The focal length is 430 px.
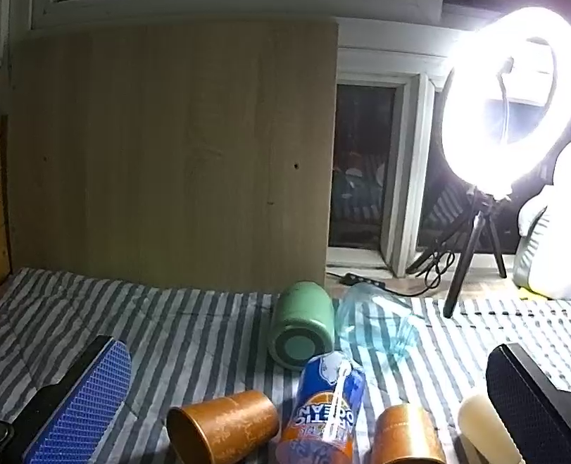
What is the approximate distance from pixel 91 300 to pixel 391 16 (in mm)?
613

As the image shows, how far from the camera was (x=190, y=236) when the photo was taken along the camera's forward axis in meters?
0.639

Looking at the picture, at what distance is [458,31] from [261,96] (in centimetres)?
31.3

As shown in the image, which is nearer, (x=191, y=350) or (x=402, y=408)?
(x=402, y=408)

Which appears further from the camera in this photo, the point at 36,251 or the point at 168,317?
the point at 36,251

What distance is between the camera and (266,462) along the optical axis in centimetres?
37.1

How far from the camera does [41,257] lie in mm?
668

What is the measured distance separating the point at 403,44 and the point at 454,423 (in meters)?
0.515

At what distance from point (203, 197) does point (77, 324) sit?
260 millimetres

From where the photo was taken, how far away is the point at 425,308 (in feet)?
2.022

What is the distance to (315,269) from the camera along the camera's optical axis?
0.634 m

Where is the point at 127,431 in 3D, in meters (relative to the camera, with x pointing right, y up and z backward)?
(-0.163, -0.204, -0.388)

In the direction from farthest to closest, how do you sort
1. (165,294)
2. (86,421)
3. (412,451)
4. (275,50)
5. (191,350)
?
1. (165,294)
2. (275,50)
3. (191,350)
4. (412,451)
5. (86,421)

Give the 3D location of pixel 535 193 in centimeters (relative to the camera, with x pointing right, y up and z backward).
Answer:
(44.8, 6.5, -68.6)

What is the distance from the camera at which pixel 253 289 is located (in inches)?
25.40

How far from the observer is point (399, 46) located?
0.584m

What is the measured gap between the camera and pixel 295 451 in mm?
339

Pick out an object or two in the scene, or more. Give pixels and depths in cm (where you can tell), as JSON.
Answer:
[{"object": "clear blue jar", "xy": [378, 319]}, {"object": "cream cup", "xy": [492, 437], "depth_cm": 33.6}, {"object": "green cup", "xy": [304, 324], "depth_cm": 47.8}]
